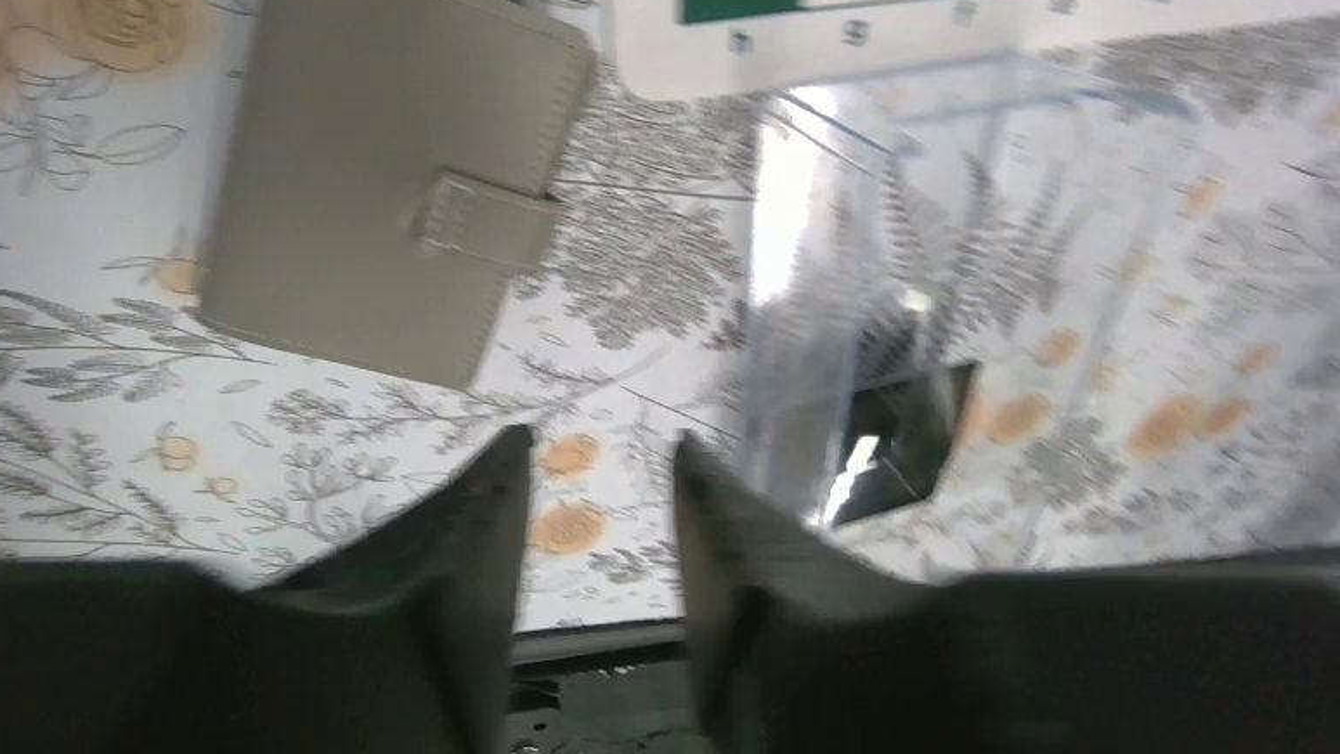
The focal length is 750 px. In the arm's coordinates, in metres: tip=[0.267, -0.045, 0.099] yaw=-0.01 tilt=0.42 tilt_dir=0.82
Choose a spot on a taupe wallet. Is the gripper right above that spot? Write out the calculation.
Taupe wallet: at (413, 82)
Going straight down, the gripper lands at: (527, 282)
Error right in the image ≈ -0.024 m
Error up in the image ≈ 0.055 m
Image right, in the arm's axes = (cos(yaw), sin(yaw)) = (cos(-0.01), sin(-0.01)) = (1.000, -0.010)
Image up, in the arm's axes = (-sin(yaw), cos(yaw)) = (0.010, 1.000)
Move = error right × image right + error up × image up = -0.024 × (1.000, -0.010) + 0.055 × (0.010, 1.000) = (-0.023, 0.055) m
New position = tip + move = (0.267, -0.045) + (-0.023, 0.055) = (0.244, 0.010) m
Distance to move = √((-0.023)² + 0.055²) = 0.060 m
Lined up (within 0.02 m)? 0.060 ≥ 0.02, so no
